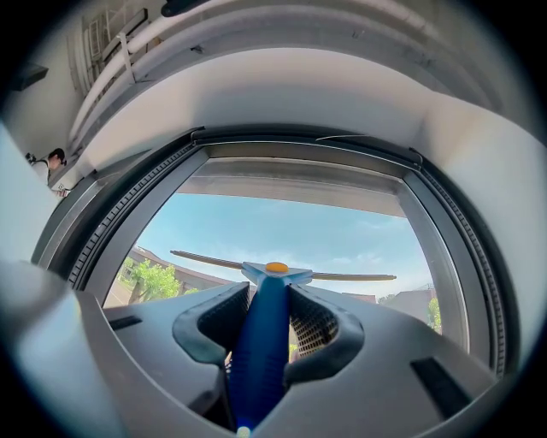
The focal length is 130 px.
Prompt: How far from the camera would you say pixel [167, 150] is?
Options: 14.5 cm | 30.2 cm
Response: 30.2 cm

Prompt: does the camera sit more than 50 cm from pixel [178, 155]
Options: No | Yes
Response: No

Prompt: How far does pixel [167, 150] sit from pixel [300, 168]?
Options: 30.9 cm | 43.9 cm
Response: 43.9 cm

Prompt: Pixel [221, 303] is how far from the camera?
Options: 11.8 cm | 6.4 cm
Response: 6.4 cm

Prompt: which is nearer, pixel [300, 168] or pixel [242, 314]
Options: pixel [242, 314] | pixel [300, 168]
Response: pixel [242, 314]

Prompt: How far back from the lens is pixel [369, 137]?
Options: 42.9 cm | 92.8 cm | 63.1 cm | 29.2 cm
Response: 29.2 cm

Prompt: Less than 3 cm between the lens and pixel [268, 325]?
Options: No | Yes
Response: No

Prompt: Estimate the real-world distance between pixel [242, 314] and pixel [268, 325].
Options: 13.6 cm | 2.6 cm | 7.8 cm | 4.5 cm
Response: 2.6 cm

